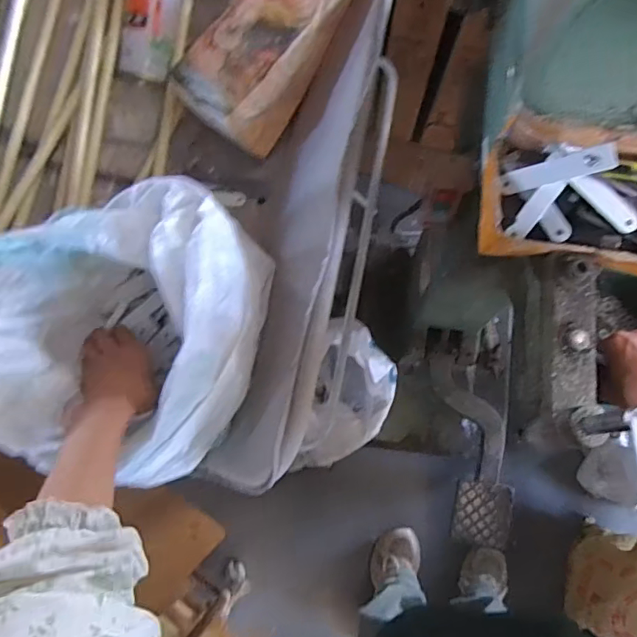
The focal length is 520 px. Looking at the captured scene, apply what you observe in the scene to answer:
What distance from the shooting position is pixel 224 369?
1.682ft

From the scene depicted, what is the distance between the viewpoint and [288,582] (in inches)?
51.32

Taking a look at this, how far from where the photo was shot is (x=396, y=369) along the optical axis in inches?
44.55

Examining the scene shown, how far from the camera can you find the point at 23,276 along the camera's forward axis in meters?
0.521

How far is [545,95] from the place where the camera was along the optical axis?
0.405 meters

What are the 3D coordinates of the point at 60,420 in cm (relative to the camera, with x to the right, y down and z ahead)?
(-23.3, 9.5, 51.4)

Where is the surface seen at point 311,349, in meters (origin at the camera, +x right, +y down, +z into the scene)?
(-0.003, 0.031, 0.512)

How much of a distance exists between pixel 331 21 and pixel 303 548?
46.72 inches

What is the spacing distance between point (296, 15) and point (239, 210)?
0.247 metres

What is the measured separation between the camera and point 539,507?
123.8 centimetres

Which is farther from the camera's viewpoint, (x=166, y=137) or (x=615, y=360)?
(x=166, y=137)

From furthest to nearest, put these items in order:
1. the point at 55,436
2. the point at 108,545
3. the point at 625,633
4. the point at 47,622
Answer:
the point at 625,633
the point at 55,436
the point at 108,545
the point at 47,622

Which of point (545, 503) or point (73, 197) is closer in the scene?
point (73, 197)

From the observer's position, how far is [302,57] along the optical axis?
62.4cm

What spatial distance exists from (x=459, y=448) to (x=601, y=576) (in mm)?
419

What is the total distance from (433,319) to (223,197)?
1.672 ft

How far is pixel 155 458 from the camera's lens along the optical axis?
1.699 feet

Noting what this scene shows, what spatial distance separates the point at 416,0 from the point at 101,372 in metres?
0.994

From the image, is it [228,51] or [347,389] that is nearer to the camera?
[228,51]

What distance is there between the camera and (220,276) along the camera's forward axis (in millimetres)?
512

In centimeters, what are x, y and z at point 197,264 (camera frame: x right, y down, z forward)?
(-10.6, -4.9, 49.0)

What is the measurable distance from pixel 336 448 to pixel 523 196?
2.774 ft

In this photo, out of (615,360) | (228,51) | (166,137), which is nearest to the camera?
(615,360)
